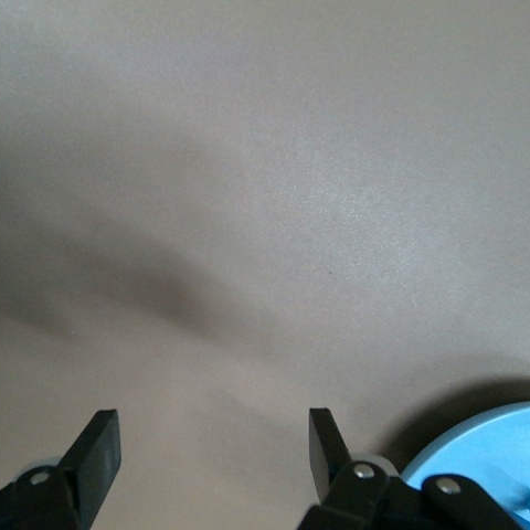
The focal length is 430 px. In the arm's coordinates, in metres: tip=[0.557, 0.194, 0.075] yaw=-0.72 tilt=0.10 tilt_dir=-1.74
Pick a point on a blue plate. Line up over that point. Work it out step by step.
Blue plate: at (528, 452)
Where the gripper would land: (214, 344)
Error right in the image ≈ 0.191 m
Error up in the image ≈ -0.074 m
Image right, in the arm's axes = (cos(yaw), sin(yaw)) = (cos(-0.72), sin(-0.72)) = (0.752, -0.659)
Image up, in the arm's axes = (-sin(yaw), cos(yaw)) = (0.659, 0.752)
Move = error right · image right + error up · image up = 0.191 · (0.752, -0.659) + (-0.074) · (0.659, 0.752) = (0.095, -0.182) m
Goal = tip + move = (0.557, 0.194) + (0.095, -0.182) = (0.652, 0.012) m
Distance to move = √(0.095² + (-0.182)²) = 0.205 m
Lined up before the move (within 0.02 m)? 0.205 ≥ 0.02, so no
